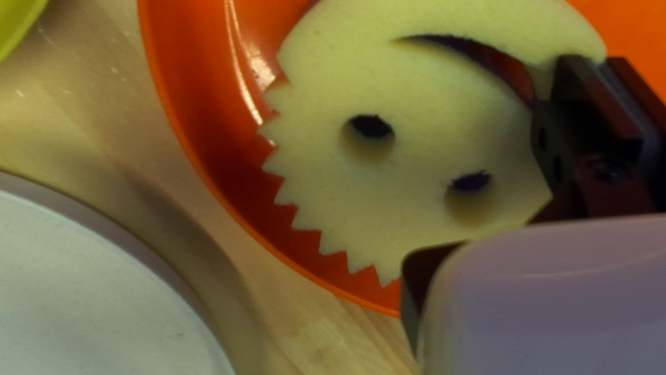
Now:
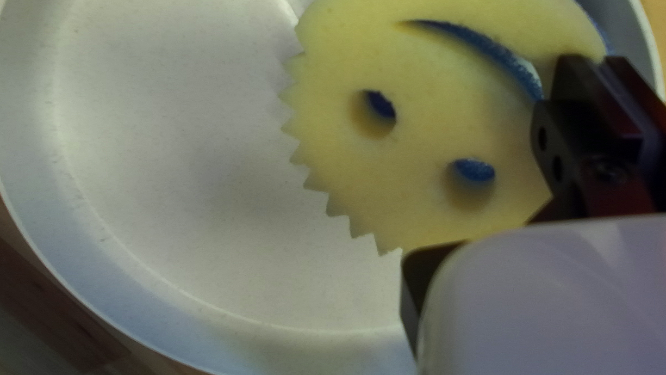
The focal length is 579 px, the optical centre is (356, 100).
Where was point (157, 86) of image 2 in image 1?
out of view
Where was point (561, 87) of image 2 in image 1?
on the gripper
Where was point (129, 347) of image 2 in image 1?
out of view
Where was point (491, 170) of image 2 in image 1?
moved
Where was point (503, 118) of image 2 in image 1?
moved
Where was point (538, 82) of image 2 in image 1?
moved
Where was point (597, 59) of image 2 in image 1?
on the gripper
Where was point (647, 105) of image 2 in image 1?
on the gripper
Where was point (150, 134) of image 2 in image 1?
out of view
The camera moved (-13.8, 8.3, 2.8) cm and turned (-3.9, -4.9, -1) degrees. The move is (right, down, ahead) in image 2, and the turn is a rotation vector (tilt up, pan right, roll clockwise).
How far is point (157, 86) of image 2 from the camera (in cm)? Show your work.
Same point in image 1: out of view, so can't triangulate
Estimated depth ≈ 22.7 cm
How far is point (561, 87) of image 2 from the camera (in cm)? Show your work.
Same point in image 1: it moves with the camera, so can't triangulate
Estimated depth ≈ 14.9 cm
